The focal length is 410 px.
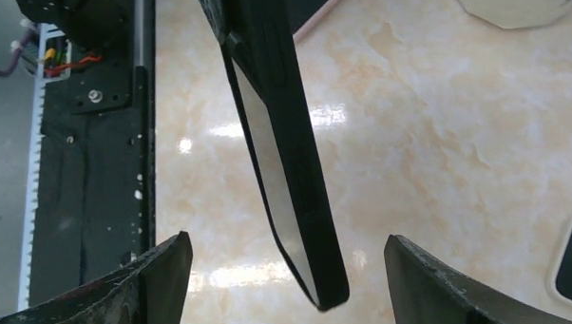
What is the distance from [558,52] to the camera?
0.377 meters

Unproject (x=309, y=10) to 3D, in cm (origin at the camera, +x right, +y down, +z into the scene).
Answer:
(2.4, -15.4, 42.9)

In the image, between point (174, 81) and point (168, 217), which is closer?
point (168, 217)

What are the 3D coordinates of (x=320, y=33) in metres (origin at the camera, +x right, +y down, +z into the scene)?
(0.036, -0.132, 0.432)

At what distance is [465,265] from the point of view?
336mm

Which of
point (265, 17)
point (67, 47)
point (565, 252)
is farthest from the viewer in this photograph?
point (67, 47)

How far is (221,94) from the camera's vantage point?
432 millimetres

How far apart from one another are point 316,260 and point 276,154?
3.8 centimetres

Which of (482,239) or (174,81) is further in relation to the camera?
(174,81)

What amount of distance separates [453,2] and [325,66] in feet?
0.469

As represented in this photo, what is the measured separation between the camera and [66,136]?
0.444 m

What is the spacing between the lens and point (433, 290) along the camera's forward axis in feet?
0.318

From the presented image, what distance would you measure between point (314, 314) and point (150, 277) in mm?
269

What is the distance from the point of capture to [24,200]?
43.0 centimetres

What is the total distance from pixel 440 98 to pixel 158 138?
28.3 centimetres

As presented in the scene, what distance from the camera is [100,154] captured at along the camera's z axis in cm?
43.2

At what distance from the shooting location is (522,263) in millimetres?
328

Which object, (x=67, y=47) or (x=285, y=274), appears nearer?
(x=285, y=274)

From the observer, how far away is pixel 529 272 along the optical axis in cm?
32.4

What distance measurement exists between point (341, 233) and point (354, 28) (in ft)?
0.690

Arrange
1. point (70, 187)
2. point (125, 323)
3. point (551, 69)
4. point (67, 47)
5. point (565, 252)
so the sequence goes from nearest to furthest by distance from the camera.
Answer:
point (125, 323) < point (565, 252) < point (551, 69) < point (70, 187) < point (67, 47)

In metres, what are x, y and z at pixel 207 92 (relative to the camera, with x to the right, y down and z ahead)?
(-0.081, -0.071, 0.436)
